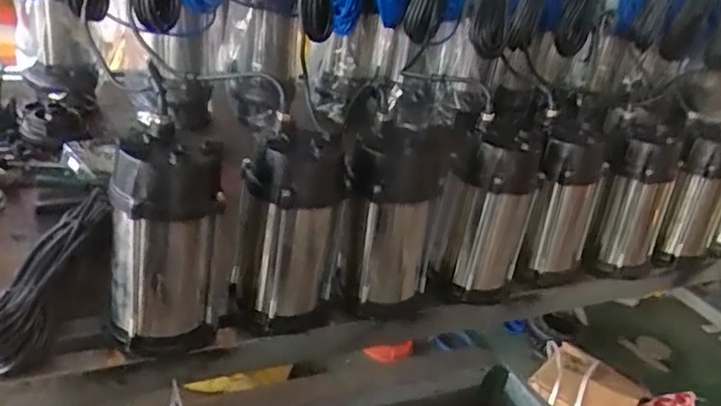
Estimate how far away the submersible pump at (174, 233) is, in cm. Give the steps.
Edge pixels: (162, 83), (165, 350)
Physical span ~ 32.6 cm
Span in pixels = sqrt((165 - 162)**2 + (350 - 83)**2) = 267 px
Focal length ~ 630 px
Depth = focal length * physical span / span in pixels = 630 * 32.6 / 267 = 76.9 cm
